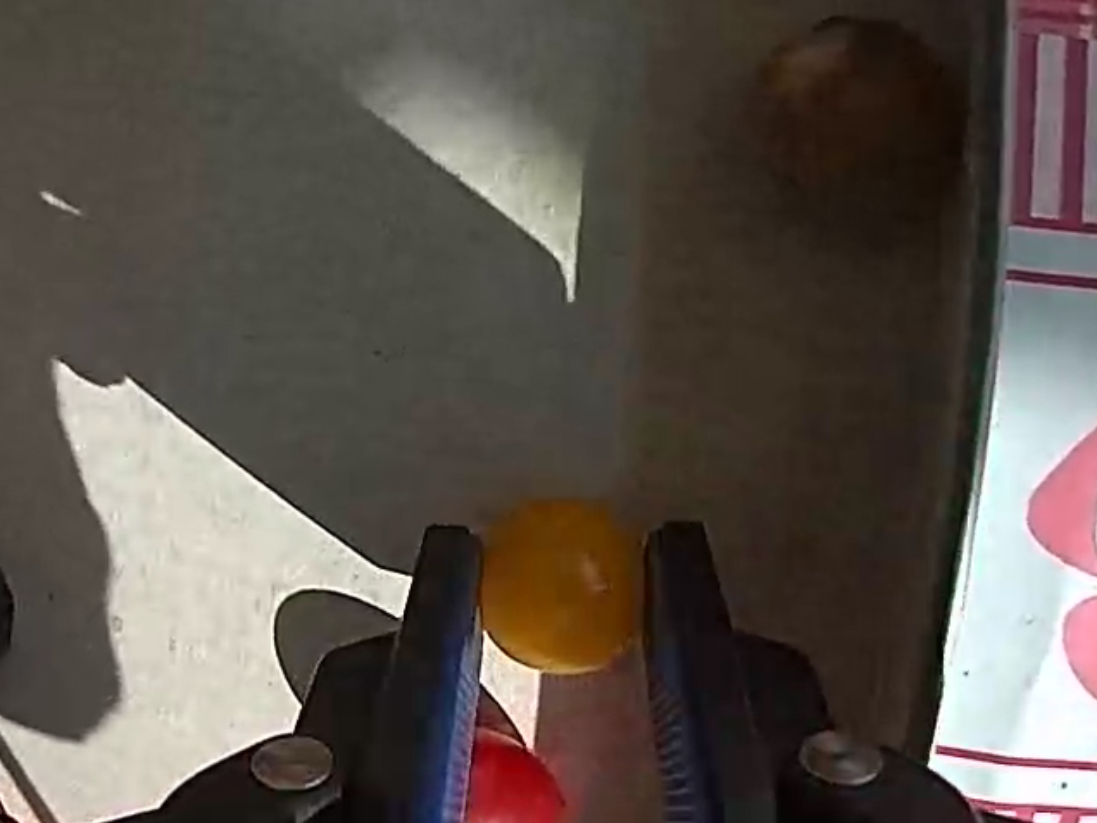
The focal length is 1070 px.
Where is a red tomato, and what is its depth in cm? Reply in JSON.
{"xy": [518, 808], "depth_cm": 12.0}
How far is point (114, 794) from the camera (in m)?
0.152
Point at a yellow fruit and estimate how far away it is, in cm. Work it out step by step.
Pixel: (557, 597)
Edge pixels: (560, 501), (560, 672)
Span in the image = 672 - 501 = 171 px
True span ≈ 2.0 cm
Depth = focal length × true span / span in the image = 1070 × 2.0 / 171 = 12.5 cm
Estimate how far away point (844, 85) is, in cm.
11.1
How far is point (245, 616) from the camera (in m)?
0.146
